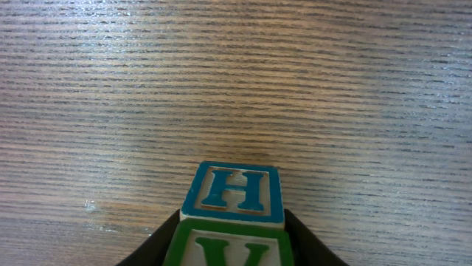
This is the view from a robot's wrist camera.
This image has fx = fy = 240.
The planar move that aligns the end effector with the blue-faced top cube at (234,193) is 0.1 cm right and 2.2 cm up.
